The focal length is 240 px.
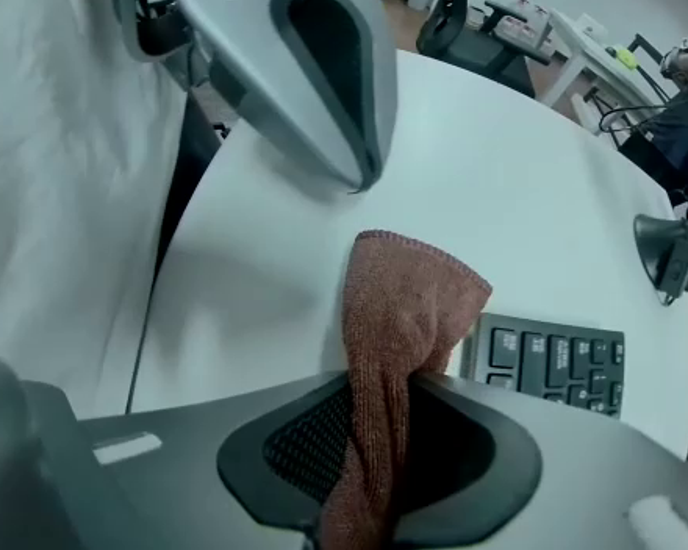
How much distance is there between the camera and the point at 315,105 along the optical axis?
0.242 feet

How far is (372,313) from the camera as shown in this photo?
108 mm

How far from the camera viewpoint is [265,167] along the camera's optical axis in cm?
14.5

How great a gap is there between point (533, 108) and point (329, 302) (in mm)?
301

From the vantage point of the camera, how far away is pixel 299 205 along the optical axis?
0.139 meters

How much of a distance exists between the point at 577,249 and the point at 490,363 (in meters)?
0.134

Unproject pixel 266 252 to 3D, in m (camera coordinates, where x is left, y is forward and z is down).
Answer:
(0.044, 0.132, -0.012)

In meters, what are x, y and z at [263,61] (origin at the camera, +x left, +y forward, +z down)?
(0.029, 0.061, -0.070)

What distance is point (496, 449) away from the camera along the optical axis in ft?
0.140

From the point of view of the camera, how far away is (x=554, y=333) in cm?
10.3

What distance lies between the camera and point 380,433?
3.50 inches

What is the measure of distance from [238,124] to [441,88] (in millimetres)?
184

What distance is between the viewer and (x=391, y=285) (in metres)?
0.109

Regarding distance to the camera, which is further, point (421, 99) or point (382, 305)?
point (421, 99)

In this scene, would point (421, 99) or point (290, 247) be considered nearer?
point (290, 247)

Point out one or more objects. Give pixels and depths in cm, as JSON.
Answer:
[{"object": "brown cloth", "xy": [402, 316], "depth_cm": 10.4}, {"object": "keyboard", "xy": [551, 366], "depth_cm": 9.7}]

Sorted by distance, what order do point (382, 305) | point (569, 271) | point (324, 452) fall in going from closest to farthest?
point (324, 452), point (382, 305), point (569, 271)

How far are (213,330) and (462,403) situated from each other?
122 mm
